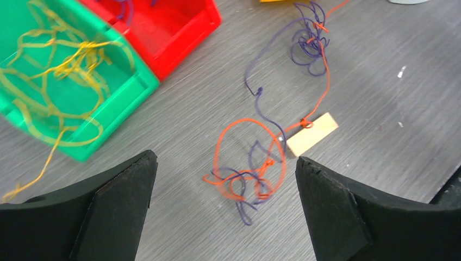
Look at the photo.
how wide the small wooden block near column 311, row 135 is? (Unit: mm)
22 millimeters
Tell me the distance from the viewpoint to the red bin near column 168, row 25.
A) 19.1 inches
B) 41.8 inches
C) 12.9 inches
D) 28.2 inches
C)
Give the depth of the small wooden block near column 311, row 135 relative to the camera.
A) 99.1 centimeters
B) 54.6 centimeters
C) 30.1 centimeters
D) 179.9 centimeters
C)
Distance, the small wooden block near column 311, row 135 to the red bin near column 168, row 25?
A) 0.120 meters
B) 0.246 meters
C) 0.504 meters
B)
